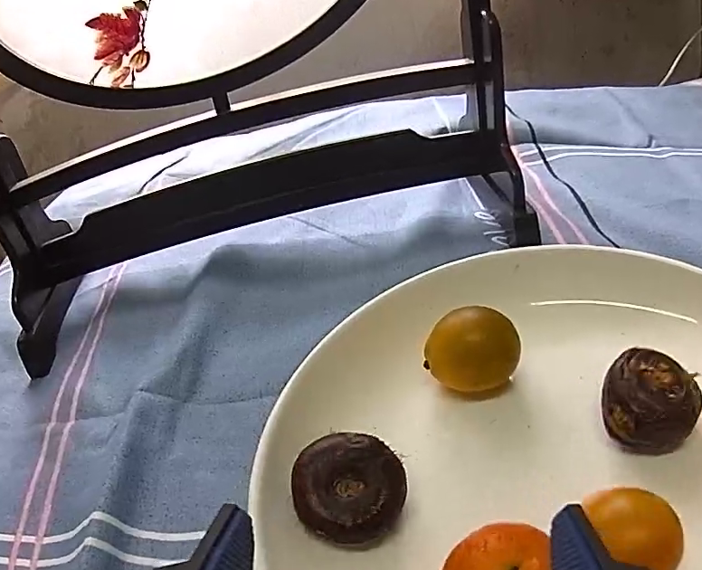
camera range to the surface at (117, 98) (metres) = 0.315
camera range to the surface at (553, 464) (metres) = 0.204
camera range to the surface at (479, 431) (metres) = 0.224
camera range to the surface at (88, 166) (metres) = 0.341
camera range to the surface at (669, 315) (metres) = 0.244
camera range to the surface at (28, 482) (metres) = 0.250
